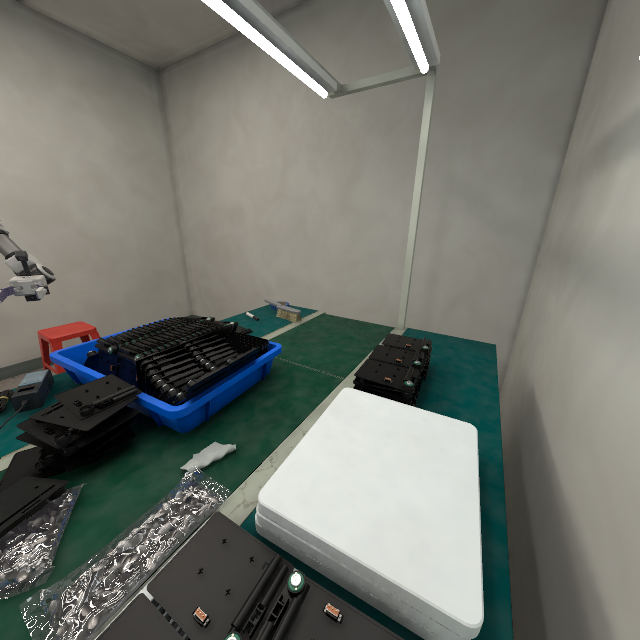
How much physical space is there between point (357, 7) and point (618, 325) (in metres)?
2.348

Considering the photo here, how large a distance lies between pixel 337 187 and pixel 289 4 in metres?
1.256

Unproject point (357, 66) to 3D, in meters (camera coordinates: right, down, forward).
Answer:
(0.252, -1.705, 1.808)

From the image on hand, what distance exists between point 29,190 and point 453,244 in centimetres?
324.8

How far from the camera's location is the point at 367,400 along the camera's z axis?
25.22 inches

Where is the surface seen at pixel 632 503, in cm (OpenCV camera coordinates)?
(49.6, 29.1, 42.7)

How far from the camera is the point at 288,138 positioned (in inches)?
86.67

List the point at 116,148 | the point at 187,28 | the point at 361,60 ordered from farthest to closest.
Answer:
the point at 116,148, the point at 187,28, the point at 361,60

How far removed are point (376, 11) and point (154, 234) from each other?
2725mm

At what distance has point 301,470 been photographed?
17.81 inches

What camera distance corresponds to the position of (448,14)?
1508 millimetres

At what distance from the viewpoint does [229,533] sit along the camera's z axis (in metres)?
0.402

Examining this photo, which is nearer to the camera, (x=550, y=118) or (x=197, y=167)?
(x=550, y=118)

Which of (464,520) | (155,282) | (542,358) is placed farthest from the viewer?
(155,282)

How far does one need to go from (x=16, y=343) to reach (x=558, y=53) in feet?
13.412

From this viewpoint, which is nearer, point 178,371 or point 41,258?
point 178,371

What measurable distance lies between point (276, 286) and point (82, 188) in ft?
6.230

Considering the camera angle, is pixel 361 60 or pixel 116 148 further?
pixel 116 148

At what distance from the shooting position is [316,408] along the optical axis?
732 millimetres

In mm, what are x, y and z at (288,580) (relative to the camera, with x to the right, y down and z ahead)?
(-39, 326, 336)

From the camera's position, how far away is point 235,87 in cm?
232.7

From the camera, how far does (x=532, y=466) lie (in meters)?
0.924

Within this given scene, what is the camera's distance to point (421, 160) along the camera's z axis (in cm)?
108.2
